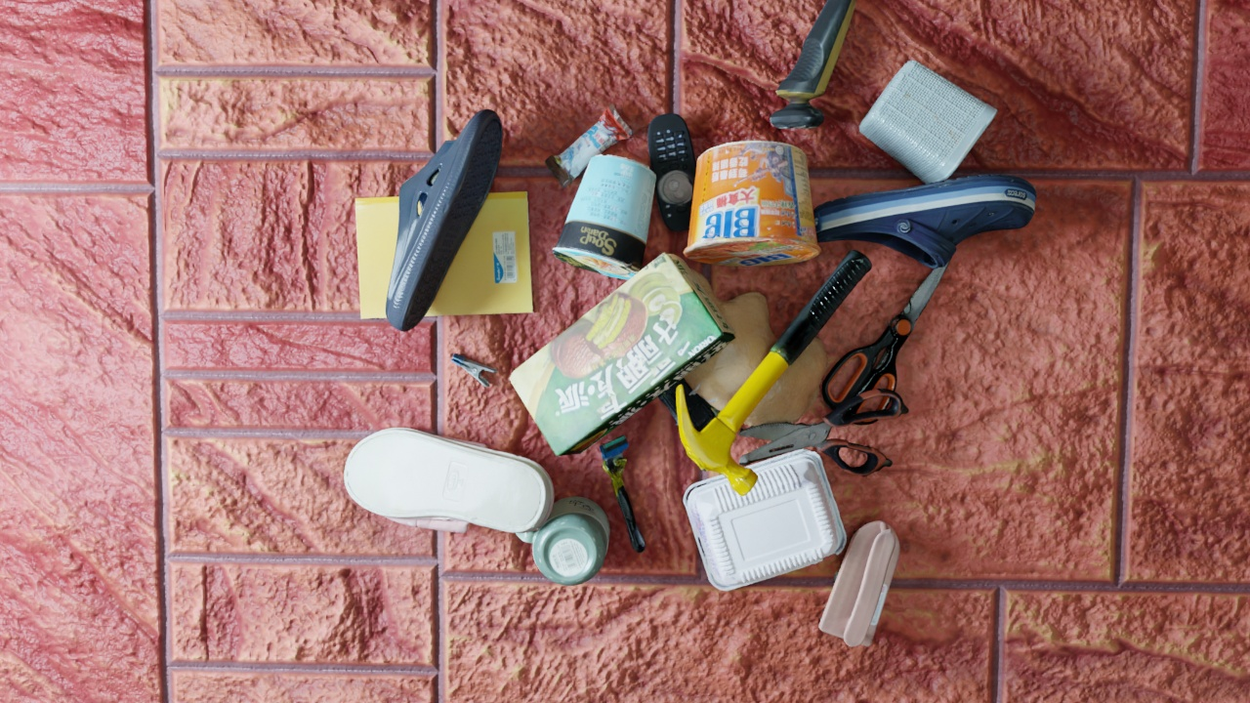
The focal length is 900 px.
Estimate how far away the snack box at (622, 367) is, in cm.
100.4
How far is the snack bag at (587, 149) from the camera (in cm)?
104.5
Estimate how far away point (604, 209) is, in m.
0.959
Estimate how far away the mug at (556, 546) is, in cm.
103.3
